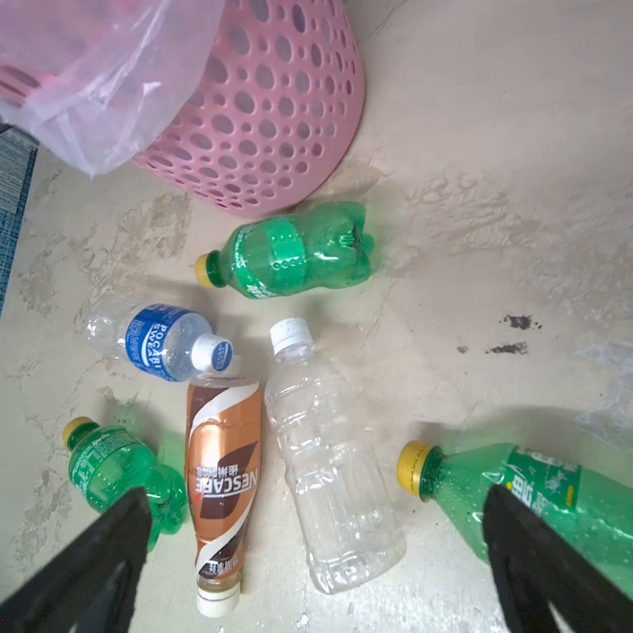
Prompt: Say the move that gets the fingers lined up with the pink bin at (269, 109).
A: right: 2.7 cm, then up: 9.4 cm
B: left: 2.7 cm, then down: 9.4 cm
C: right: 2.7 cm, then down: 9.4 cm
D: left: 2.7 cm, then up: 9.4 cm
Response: D

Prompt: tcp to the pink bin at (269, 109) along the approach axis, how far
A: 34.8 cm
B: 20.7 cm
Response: B

